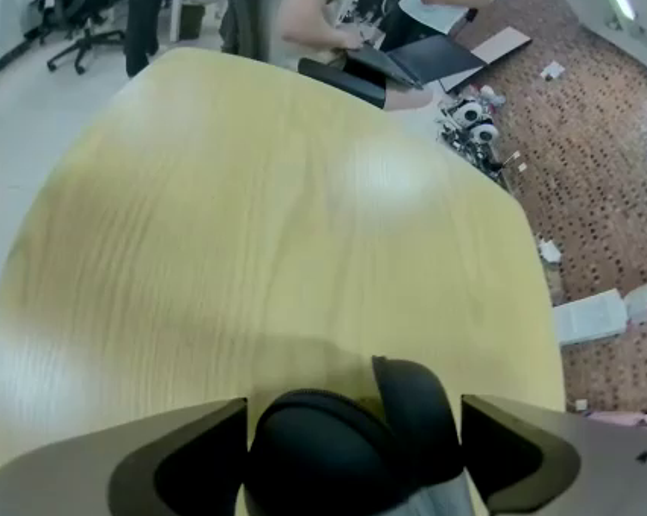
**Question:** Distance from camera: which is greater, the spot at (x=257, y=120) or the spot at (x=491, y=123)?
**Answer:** spot at (x=491, y=123)

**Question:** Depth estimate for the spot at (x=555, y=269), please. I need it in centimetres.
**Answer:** 157.9

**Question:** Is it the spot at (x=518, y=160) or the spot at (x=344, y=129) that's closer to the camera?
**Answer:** spot at (x=344, y=129)

